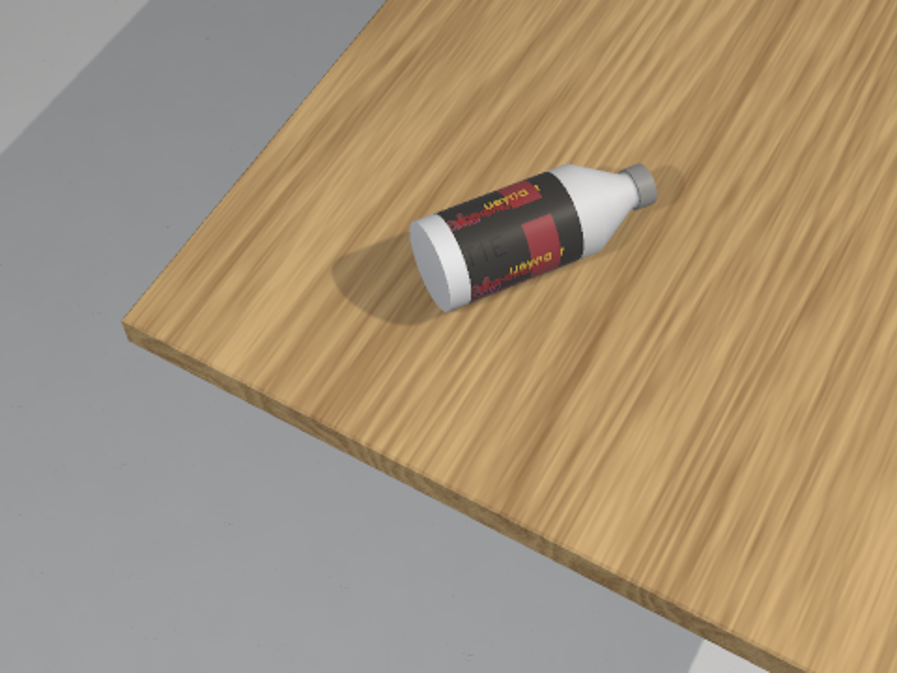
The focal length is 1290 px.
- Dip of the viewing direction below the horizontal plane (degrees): 58
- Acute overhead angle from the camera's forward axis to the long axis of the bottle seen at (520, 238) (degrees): 64
